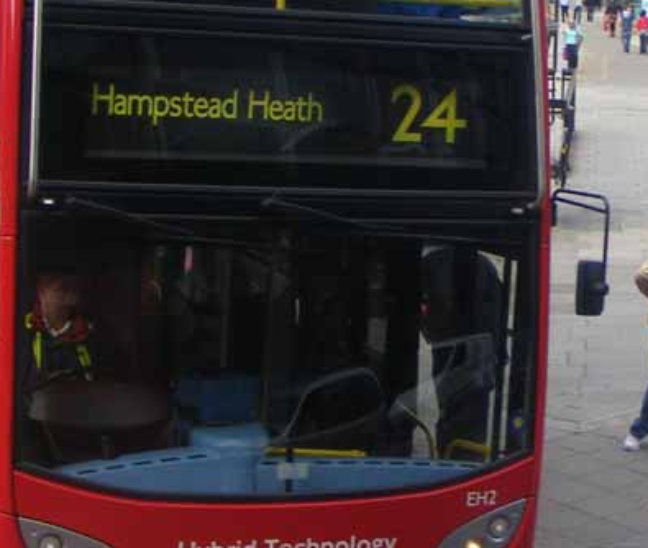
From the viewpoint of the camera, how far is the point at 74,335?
690cm

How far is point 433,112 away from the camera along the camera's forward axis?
7.17 meters

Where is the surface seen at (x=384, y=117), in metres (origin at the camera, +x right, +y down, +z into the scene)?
(0.24, -0.62, 7.10)

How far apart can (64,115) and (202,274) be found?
82 centimetres

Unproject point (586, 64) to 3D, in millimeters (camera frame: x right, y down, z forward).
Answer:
(8255, -6590, 56998)

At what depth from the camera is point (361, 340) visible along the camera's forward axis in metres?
7.22

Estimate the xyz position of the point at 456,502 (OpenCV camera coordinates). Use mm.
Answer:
(536, 925, 7336)

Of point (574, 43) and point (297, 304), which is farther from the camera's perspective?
point (574, 43)

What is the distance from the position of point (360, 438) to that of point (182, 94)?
155 cm

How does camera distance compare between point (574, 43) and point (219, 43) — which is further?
point (574, 43)

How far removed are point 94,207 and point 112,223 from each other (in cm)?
12

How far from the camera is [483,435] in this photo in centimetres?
744

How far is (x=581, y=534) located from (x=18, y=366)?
5060mm

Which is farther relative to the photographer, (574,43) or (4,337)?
(574,43)

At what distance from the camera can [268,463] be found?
7.08 m

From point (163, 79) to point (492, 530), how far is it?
91.3 inches

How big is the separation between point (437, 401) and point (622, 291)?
38.9 ft

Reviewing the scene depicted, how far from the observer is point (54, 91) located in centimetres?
672

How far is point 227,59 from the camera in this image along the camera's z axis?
690 centimetres

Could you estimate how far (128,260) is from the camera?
22.6 feet

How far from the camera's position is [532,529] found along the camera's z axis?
301 inches
